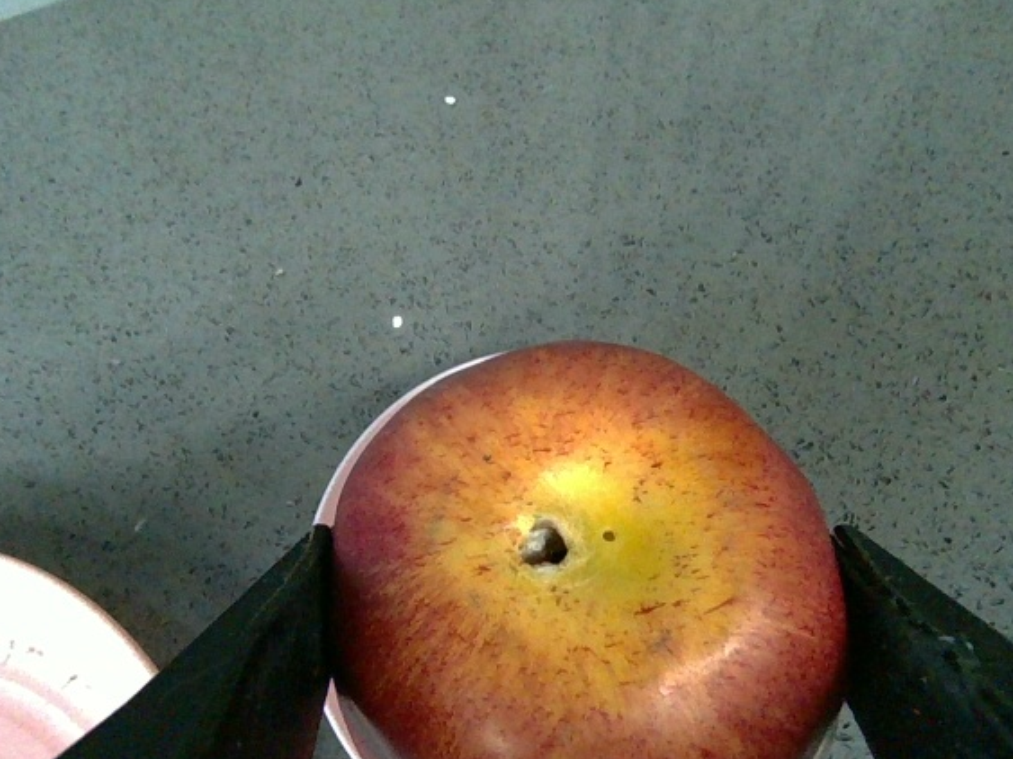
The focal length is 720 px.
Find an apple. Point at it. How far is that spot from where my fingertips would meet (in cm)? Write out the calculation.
Where the fingertips would meet: at (570, 553), depth ≈ 10.2 cm
Apple: at (591, 603), depth ≈ 8.0 cm
Ahead = object depth - fingertip depth = 8.0 - 10.2 = -2.2 cm
Right of the fingertips ≈ 0.0 cm
Down from the fingertips ≈ 0.1 cm
Distance = sqrt(ahead^2 + right^2 + down^2) = sqrt((-2.2)^2 + 0.0^2 + 0.1^2) = 2.2 cm
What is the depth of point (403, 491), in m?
0.089
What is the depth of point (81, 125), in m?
0.316
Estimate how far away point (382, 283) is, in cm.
27.1
